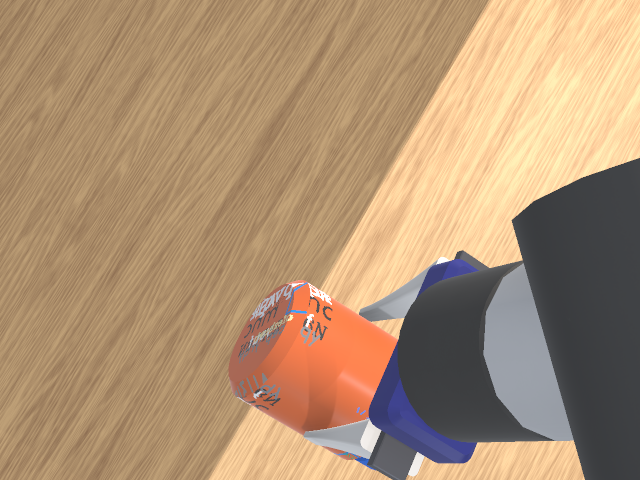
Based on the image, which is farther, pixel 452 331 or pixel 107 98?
pixel 107 98

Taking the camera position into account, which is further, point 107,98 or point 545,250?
point 107,98

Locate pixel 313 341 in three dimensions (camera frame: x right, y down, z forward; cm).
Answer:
(-0.3, 5.2, 60.9)

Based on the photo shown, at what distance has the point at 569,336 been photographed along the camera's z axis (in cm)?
40.0

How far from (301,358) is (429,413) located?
11.1 centimetres

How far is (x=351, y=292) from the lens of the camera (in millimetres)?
1005

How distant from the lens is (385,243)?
1015mm

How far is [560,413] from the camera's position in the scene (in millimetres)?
439

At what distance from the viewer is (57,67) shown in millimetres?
2000

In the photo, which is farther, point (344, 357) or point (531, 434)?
point (344, 357)

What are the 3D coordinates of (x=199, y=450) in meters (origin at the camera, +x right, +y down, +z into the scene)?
(-0.186, 0.325, 1.841)

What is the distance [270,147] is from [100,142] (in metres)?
0.281

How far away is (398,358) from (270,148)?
145.7cm

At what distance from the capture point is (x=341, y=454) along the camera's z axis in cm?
64.4

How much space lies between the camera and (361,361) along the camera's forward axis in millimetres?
620

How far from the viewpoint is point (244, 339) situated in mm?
652

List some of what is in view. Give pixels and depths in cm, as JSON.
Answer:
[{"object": "jar", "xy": [309, 361], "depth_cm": 60.8}]

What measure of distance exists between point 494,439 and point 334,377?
0.428 feet
